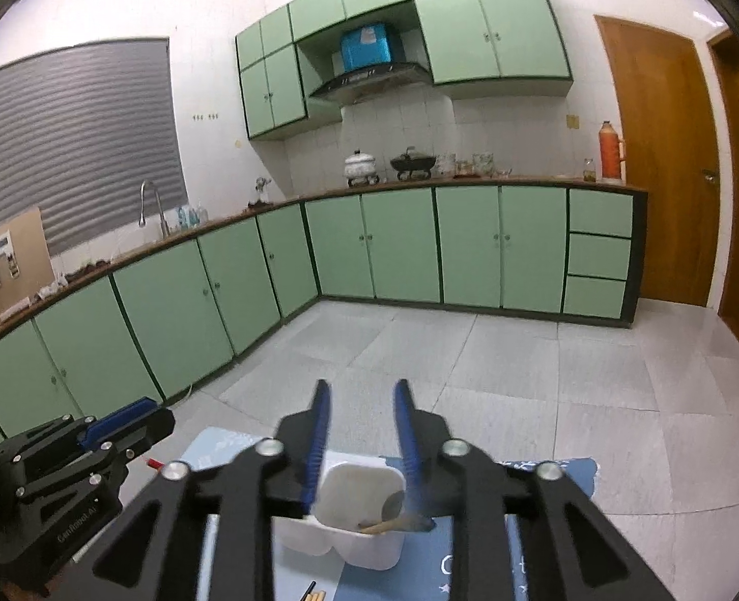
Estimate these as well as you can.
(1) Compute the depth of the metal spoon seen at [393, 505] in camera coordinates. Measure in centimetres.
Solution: approx. 21.0 centimetres
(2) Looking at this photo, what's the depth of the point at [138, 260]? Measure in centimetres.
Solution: approx. 112.8 centimetres
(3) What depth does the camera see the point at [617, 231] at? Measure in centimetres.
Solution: approx. 119.2 centimetres
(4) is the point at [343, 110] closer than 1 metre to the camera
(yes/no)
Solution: no
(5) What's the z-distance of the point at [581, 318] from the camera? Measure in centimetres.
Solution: approx. 147.3 centimetres
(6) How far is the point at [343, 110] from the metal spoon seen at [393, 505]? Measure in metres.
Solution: approx. 2.608 metres
